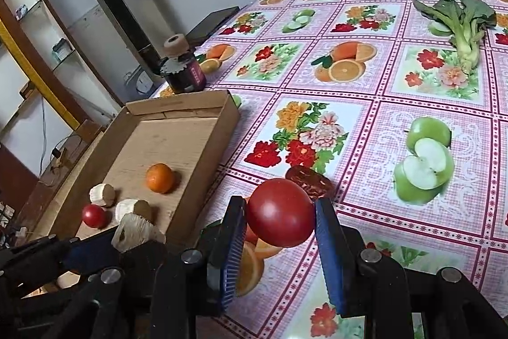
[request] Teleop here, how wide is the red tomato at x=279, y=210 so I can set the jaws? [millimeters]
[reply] I'd say 31 millimeters.
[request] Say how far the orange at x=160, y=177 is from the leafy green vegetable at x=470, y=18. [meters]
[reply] My estimate is 0.426 meters.
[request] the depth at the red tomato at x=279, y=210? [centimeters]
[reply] 11.1 centimeters.
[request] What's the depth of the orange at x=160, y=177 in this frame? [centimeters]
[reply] Somewhere near 26.7 centimeters.
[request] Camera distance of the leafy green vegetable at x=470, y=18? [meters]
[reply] I'd estimate 0.275 meters.
